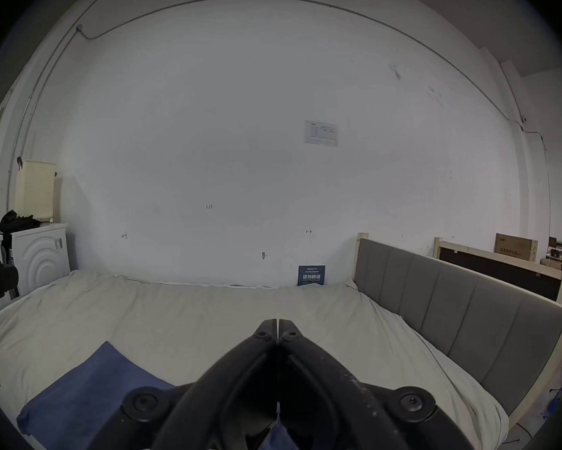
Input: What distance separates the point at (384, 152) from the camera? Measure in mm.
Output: ~1210 millimetres
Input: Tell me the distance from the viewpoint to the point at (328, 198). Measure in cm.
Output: ~118.6 centimetres
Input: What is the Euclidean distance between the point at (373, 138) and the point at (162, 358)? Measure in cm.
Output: ~163.1 centimetres
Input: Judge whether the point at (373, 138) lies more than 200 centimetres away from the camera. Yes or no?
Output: No
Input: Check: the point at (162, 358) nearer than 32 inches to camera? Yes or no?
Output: Yes
